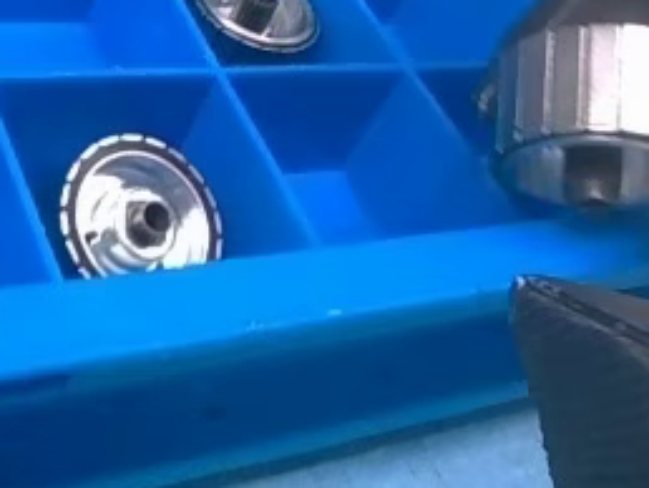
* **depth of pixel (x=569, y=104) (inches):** 7.1
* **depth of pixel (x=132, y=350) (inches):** 5.0
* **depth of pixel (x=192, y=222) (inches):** 7.4
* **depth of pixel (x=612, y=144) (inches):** 7.0
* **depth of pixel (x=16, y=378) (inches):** 4.6
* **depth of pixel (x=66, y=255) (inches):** 6.8
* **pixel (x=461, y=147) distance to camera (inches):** 8.9
